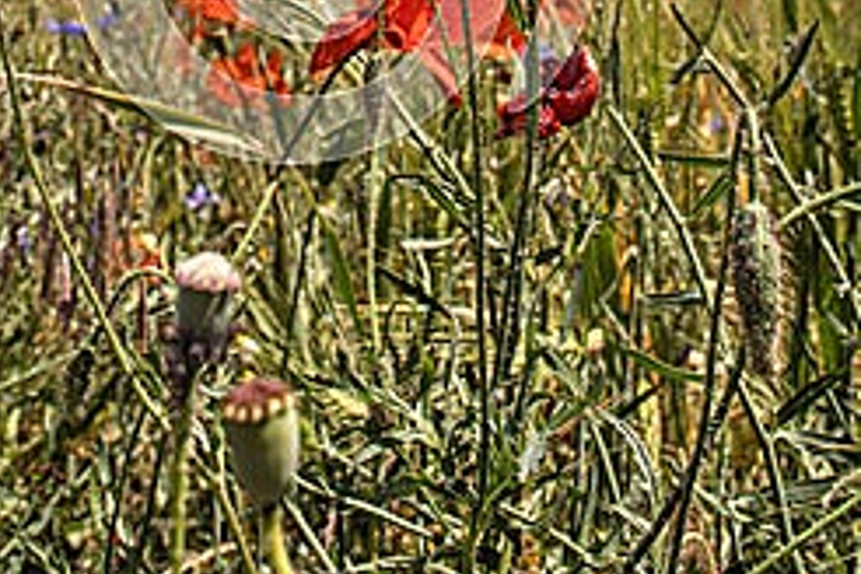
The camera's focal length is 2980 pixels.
(1) Looking at this photo, what's the depth of the hairy poppy stem located at 470,50?
(A) 78.7 centimetres
(B) 39.6 centimetres
Solution: A
(2) Tell me the distance from the viewpoint to the green leaf located at 159,113.
(A) 40.8 centimetres
(B) 75.0 centimetres
(C) 22.2 centimetres
(D) 12.1 centimetres
Solution: B
